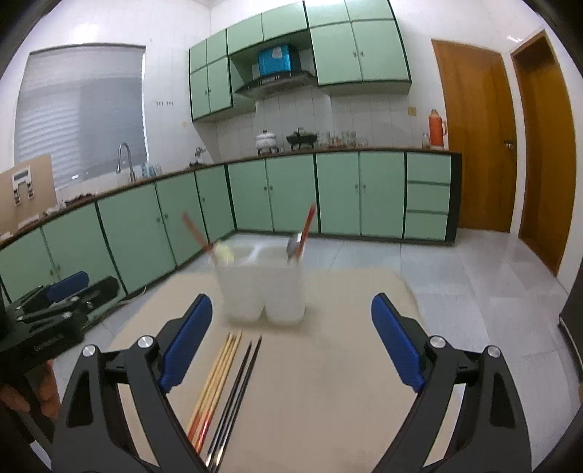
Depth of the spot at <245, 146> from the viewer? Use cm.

From the viewpoint of this photo, the spot at <245, 146> is 251.6 cm away.

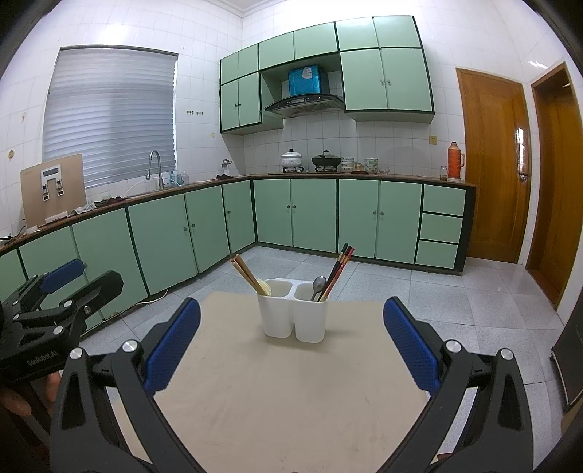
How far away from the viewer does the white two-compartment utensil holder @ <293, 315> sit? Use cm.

From the viewpoint of this photo, the white two-compartment utensil holder @ <293, 315> is 45.1 cm away.

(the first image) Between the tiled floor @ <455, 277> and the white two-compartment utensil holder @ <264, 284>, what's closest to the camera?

Measured from the camera, the closer of the tiled floor @ <455, 277> and the white two-compartment utensil holder @ <264, 284> is the white two-compartment utensil holder.

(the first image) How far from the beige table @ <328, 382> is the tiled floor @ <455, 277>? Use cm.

A string stretched from the tiled floor @ <455, 277> to the beige table @ <328, 382> would measure 137.5 cm.

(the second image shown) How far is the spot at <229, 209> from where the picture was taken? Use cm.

The distance between the camera and the spot at <229, 209> comes out to 204.9 cm.

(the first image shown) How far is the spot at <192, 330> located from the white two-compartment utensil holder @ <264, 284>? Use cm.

The straight-line distance between the spot at <192, 330> and the white two-compartment utensil holder @ <264, 284> is 25.0 cm.

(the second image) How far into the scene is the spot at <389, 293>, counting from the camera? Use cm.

The spot at <389, 293> sits 146.1 cm from the camera.

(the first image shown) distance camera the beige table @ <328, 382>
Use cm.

The beige table @ <328, 382> sits 24.0 cm from the camera.

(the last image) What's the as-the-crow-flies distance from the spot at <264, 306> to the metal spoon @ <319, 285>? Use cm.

The actual distance between the spot at <264, 306> and the metal spoon @ <319, 285> is close to 12.6 cm.

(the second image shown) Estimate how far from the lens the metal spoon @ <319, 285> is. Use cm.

Measured from the camera, the metal spoon @ <319, 285> is 47.4 cm away.

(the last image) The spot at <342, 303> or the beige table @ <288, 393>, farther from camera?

Checking the spot at <342, 303> against the beige table @ <288, 393>, the farther from the camera turns out to be the spot at <342, 303>.

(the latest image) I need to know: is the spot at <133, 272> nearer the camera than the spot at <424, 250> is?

yep

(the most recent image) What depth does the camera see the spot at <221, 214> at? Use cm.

The distance from the camera to the spot at <221, 214> is 195.2 cm.

